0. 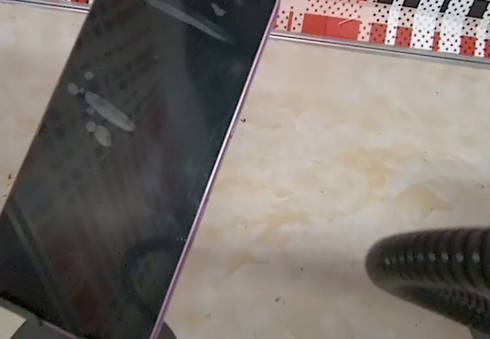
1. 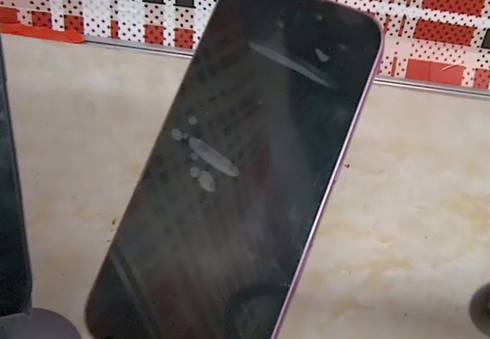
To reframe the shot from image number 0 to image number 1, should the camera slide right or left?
left
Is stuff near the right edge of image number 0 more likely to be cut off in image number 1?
yes
